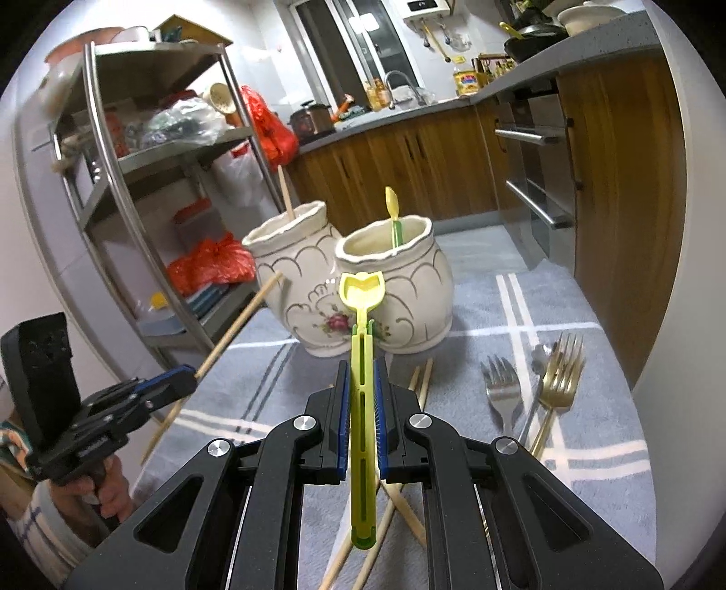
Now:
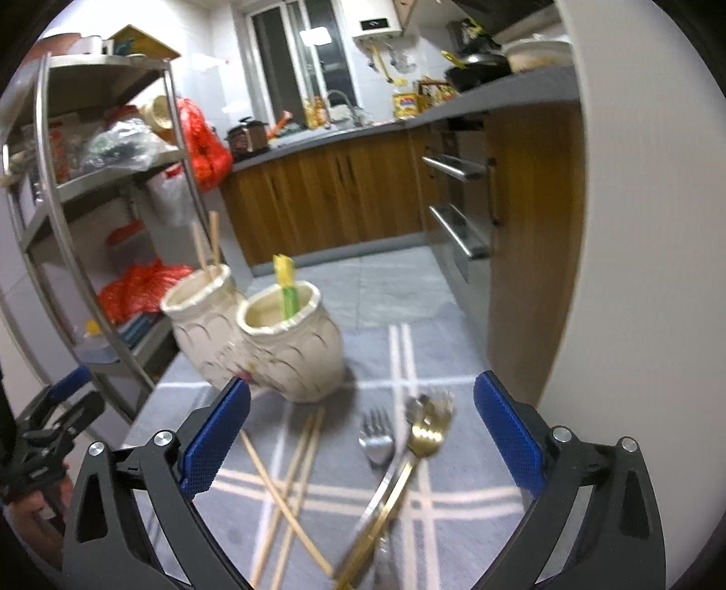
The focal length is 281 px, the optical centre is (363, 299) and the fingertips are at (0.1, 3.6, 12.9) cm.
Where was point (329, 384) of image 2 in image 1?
[439, 330]
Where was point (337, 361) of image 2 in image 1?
[448, 304]
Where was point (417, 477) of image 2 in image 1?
[550, 432]
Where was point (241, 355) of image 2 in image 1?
[339, 293]
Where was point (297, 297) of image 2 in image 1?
[403, 231]
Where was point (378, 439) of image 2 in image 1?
[503, 389]
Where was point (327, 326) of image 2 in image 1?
[441, 260]
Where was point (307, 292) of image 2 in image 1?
[416, 225]
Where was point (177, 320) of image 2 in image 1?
[262, 255]
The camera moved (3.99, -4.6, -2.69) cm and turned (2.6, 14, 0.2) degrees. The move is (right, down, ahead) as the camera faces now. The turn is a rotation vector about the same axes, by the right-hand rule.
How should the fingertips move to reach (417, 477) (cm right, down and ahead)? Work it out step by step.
In image 1: (550, 432)
Lens distortion: too large to triangulate
Estimated depth ≈ 17.8 cm
Right of the camera ≈ 4.1 cm
Down from the camera ≈ 13.5 cm
Offset = (right, down, depth) - fingertips = (4.1, 13.5, 17.8) - (0.1, 3.6, 12.9) = (4.0, 9.9, 4.9) cm
Would the fingertips close on that exact spot? no
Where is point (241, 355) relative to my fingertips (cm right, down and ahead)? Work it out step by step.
In image 1: (339, 293)
Lens distortion: too large to triangulate
Estimated depth ≈ 23.7 cm
Right of the camera ≈ -11.2 cm
Down from the camera ≈ 5.1 cm
Offset = (right, down, depth) - fingertips = (-11.2, 5.1, 23.7) - (0.1, 3.6, 12.9) = (-11.3, 1.5, 10.8) cm
Would the fingertips close on that exact spot? no
